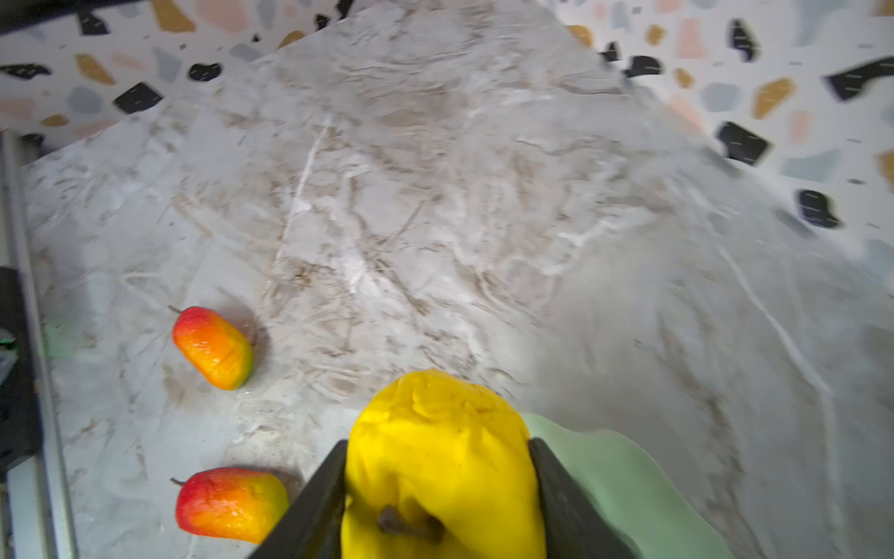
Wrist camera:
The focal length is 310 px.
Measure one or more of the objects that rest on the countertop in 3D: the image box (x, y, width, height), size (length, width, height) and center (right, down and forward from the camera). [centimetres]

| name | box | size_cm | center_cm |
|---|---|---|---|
| red yellow toy mango | [173, 307, 80, 83] | [7.6, 4.1, 4.0] | [-20.3, 5.7, 28.1] |

